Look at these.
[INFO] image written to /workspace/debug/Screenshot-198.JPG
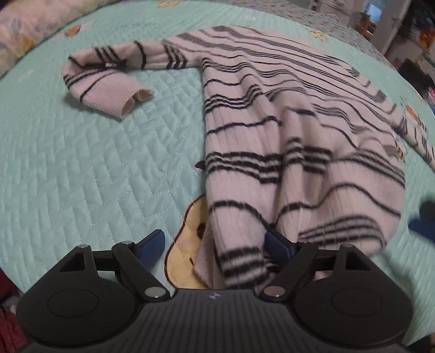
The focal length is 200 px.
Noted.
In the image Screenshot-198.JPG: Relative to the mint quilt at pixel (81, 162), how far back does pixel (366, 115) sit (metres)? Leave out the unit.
0.073
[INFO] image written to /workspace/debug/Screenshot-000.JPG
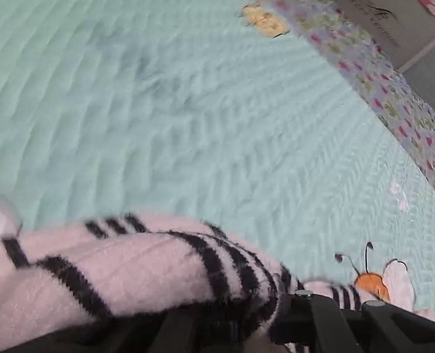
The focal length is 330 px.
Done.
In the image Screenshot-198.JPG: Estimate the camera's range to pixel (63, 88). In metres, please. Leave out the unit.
0.235
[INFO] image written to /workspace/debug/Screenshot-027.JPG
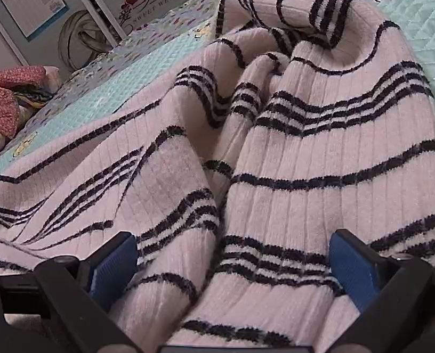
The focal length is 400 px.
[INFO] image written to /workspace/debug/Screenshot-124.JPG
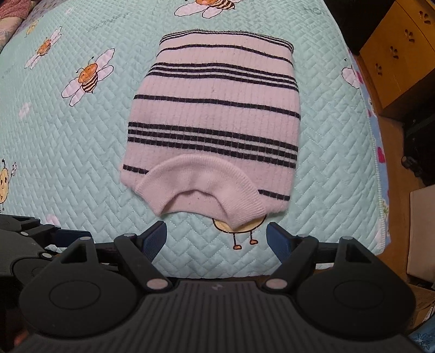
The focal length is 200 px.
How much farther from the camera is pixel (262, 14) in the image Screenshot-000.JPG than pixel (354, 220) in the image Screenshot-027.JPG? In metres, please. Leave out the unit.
0.342
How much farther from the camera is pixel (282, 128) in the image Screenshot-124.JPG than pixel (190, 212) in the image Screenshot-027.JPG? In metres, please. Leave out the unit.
0.082
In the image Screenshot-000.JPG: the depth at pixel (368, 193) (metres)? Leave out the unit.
0.338
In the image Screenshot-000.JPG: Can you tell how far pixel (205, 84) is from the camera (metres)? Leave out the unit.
0.275
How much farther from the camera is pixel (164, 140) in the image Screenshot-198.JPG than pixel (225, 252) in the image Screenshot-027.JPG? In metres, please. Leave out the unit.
0.040
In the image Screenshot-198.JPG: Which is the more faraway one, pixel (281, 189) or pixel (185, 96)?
pixel (185, 96)
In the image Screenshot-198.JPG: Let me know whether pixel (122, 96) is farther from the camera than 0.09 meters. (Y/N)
Y
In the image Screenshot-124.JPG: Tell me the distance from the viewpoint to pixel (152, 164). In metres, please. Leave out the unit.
0.269
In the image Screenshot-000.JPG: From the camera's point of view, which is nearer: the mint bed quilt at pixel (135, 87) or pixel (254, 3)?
mint bed quilt at pixel (135, 87)
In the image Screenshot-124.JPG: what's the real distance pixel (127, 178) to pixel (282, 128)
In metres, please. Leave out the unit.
0.226
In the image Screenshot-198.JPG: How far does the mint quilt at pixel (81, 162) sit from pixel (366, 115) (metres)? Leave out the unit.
0.401
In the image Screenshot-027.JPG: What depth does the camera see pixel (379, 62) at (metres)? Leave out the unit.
0.182
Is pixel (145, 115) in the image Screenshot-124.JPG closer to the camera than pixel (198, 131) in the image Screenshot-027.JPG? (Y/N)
N
